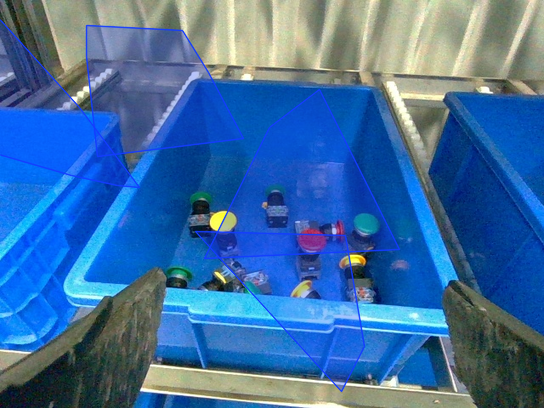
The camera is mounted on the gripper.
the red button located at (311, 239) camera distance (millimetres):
487
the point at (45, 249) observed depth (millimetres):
392
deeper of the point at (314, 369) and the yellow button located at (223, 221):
yellow button located at (223, 221)
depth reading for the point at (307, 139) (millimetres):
718
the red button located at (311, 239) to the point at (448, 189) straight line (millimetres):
302
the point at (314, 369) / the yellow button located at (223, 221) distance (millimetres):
241
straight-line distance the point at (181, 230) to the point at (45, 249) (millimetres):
214
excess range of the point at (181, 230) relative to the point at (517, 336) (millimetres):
500
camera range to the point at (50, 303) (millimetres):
405
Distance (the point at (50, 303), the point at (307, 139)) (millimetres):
531
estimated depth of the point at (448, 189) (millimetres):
612
